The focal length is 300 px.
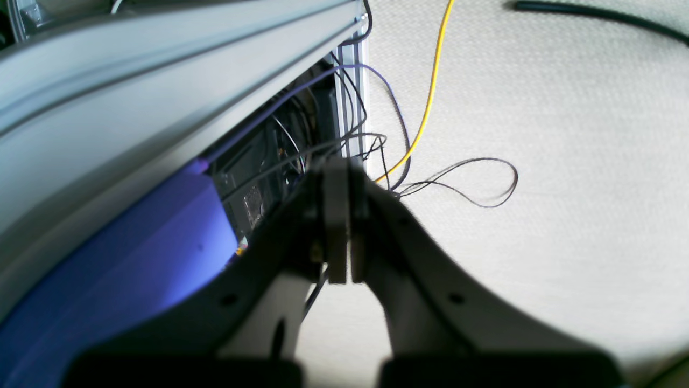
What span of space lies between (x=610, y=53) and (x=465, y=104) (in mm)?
176

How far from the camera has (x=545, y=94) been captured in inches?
15.95

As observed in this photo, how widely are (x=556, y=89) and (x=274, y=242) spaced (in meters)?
0.472

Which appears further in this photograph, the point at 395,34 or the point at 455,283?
the point at 395,34

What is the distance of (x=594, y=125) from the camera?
1.357 ft

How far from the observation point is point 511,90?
0.411 m

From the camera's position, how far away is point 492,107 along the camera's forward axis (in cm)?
42.8

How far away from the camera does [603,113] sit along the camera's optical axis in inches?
15.90

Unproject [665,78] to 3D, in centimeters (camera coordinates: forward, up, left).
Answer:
(36.7, 14.7, -40.6)

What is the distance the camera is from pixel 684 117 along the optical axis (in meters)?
0.385

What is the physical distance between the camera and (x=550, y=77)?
393mm

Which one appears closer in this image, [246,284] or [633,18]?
[246,284]

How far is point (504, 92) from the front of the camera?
0.414 m

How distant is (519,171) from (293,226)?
49.1cm

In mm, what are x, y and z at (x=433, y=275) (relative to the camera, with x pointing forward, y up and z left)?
(63, -17, -19)

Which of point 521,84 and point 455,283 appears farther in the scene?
point 521,84

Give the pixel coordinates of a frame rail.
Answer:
(162,80)

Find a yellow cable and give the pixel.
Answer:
(431, 91)

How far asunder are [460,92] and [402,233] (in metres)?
0.411
